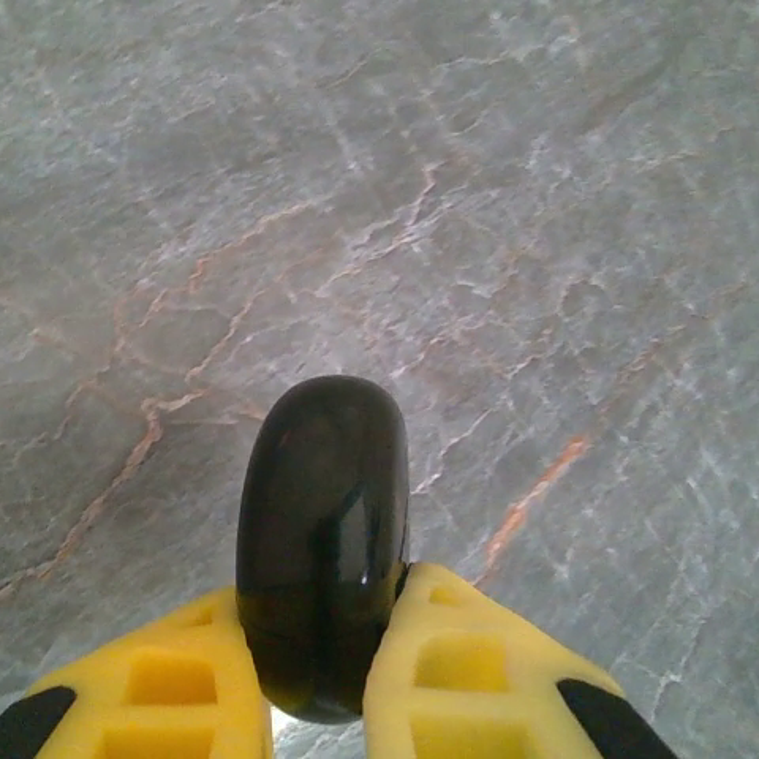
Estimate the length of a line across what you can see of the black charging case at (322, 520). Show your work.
Real span ≈ 4.5 cm
Endpoints: (317, 721), (326, 377)
Apparent span = √((326 - 317)² + (721 - 377)²) = 344 px
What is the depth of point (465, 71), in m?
0.19
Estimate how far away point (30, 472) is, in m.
0.13
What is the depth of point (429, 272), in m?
0.18
